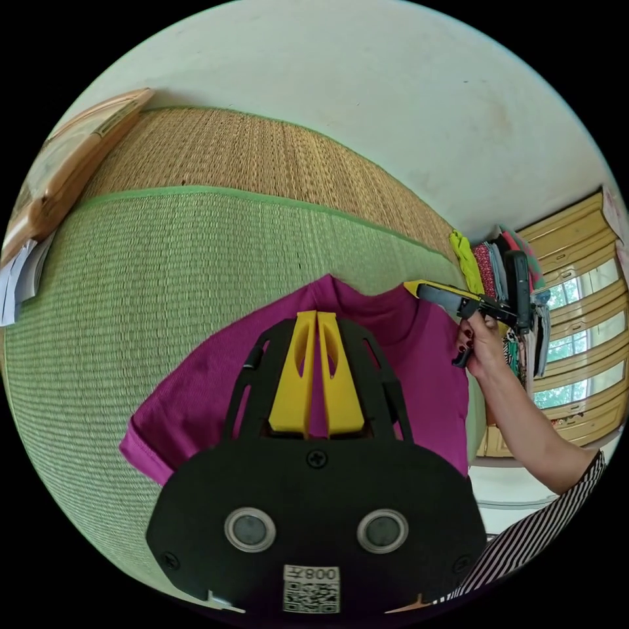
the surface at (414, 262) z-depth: 0.44 m
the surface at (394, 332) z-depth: 0.32 m
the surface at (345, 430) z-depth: 0.06 m
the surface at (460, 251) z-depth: 0.75 m
